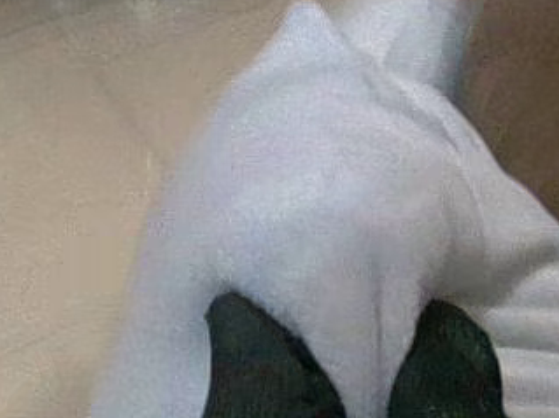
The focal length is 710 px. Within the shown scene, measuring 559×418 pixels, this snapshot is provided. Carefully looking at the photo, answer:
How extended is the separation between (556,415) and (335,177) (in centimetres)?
5.9

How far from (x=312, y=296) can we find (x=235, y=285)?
0.043 feet

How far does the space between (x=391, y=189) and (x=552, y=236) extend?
7.6 cm

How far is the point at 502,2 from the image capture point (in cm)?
34.9

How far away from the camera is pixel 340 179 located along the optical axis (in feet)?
0.282

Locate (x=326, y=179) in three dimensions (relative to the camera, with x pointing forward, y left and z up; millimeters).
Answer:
(86, -6, 3)

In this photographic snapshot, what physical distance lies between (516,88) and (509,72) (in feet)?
0.043

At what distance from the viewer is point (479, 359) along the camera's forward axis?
70 millimetres

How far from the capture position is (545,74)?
28.7 cm

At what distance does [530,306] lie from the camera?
0.433 ft

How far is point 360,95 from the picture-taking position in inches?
5.76

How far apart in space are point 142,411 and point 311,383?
0.047 meters

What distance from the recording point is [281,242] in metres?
0.080

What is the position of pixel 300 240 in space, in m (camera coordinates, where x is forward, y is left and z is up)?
(0.078, -0.002, -0.004)

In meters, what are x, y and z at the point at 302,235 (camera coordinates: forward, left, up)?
(0.079, -0.003, -0.003)

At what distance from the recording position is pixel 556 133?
266 mm

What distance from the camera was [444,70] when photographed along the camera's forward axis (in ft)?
1.220
